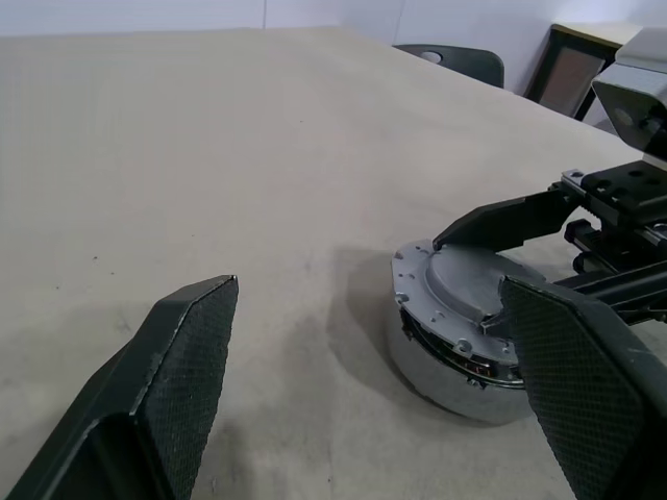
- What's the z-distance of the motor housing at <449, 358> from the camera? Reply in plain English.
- The camera sees the motor housing at <449, 358> at a depth of 6.4in.
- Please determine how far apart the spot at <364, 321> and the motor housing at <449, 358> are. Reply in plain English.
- The segment joining the spot at <364, 321> and the motor housing at <449, 358> has a length of 2.5in.
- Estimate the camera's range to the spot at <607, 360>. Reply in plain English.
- The distance from the camera to the spot at <607, 360> is 2.6in.
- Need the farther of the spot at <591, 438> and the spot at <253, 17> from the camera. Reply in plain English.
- Looking at the spot at <591, 438> and the spot at <253, 17>, the one further back is the spot at <253, 17>.
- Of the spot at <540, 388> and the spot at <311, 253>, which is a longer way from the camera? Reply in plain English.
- Of the spot at <540, 388> and the spot at <311, 253>, the more distant from the viewpoint is the spot at <311, 253>.
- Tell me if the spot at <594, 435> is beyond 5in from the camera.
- nope
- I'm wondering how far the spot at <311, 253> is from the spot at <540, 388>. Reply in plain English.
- The straight-line distance between the spot at <540, 388> and the spot at <311, 253> is 7.1in.
